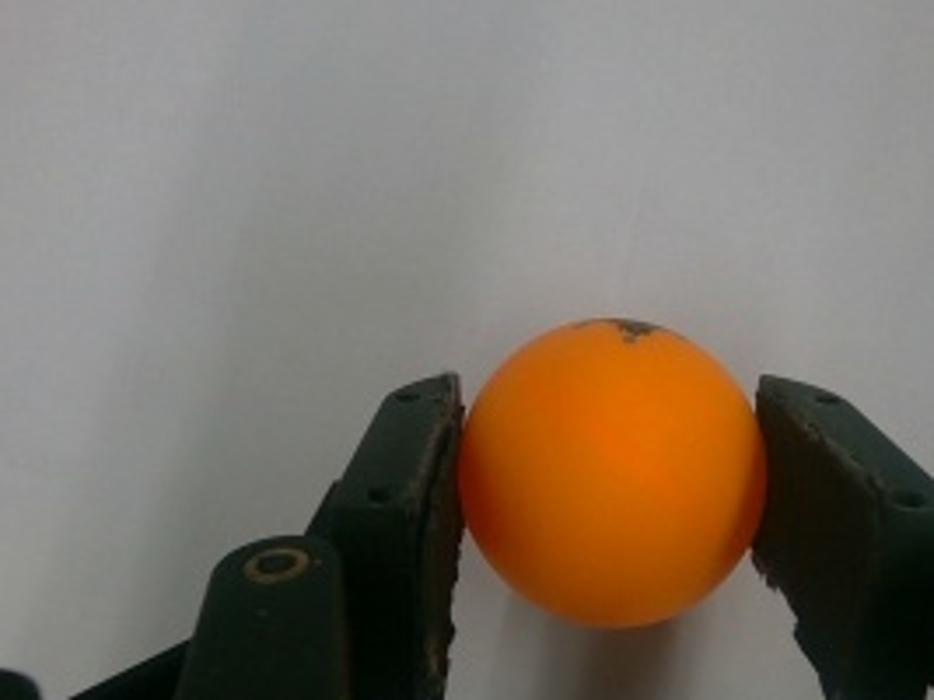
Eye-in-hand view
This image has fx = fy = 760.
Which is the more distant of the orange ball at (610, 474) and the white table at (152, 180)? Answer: That would be the white table.
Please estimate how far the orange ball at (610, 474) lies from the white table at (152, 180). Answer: approx 140 millimeters
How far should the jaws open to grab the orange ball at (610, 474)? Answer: Close to 34 millimeters.
